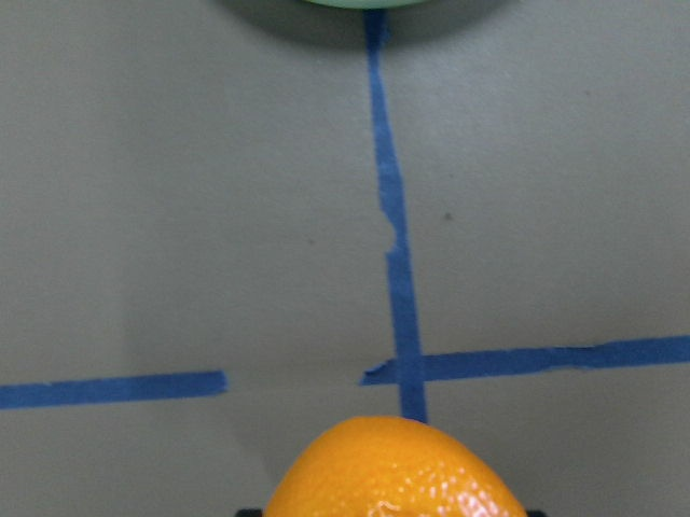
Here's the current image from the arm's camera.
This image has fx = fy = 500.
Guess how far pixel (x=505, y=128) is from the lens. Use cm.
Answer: 20 centimeters
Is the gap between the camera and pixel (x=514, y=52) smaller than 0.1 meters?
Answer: no
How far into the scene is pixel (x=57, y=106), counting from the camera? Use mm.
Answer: 214 millimeters
